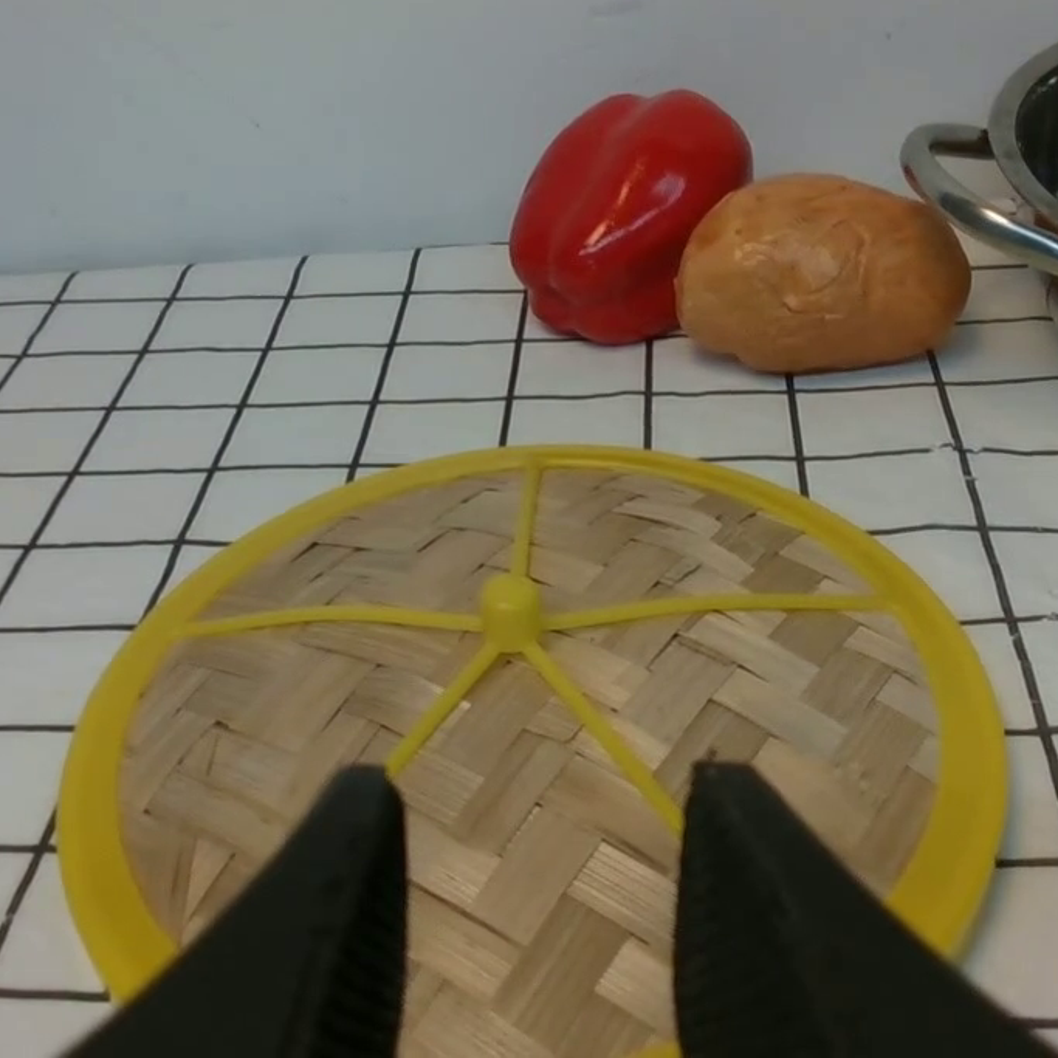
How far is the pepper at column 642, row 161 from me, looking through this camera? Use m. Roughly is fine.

0.45 meters

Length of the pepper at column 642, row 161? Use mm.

91 millimeters

